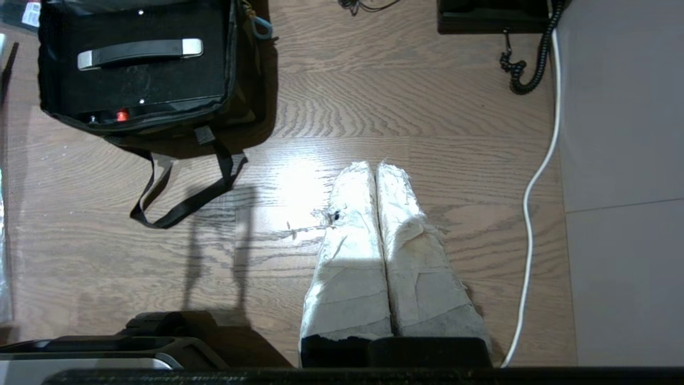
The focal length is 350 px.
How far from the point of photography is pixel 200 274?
63.9 cm

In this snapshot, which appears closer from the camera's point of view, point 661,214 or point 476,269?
point 661,214

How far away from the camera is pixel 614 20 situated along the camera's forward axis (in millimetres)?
492

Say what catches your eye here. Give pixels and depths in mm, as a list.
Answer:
- bag [238,80]: 529 mm

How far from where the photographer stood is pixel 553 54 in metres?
0.636

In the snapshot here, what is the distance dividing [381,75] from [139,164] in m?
0.509

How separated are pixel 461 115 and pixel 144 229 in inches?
25.44

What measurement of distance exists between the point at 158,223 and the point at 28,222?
0.267 metres

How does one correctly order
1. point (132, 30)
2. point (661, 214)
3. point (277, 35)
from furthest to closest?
point (277, 35) → point (132, 30) → point (661, 214)

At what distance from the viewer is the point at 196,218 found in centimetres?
65.3

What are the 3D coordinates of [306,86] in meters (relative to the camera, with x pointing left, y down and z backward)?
(0.075, -0.212, -0.681)

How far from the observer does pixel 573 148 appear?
59.1 cm

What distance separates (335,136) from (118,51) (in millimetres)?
378

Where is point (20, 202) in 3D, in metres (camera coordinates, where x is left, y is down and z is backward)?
(0.640, 0.019, -0.671)

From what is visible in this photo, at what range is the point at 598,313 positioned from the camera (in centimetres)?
53.2

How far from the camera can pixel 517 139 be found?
64.1 centimetres

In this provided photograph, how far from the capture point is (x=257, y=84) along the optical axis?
0.631 metres

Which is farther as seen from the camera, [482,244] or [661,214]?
[482,244]
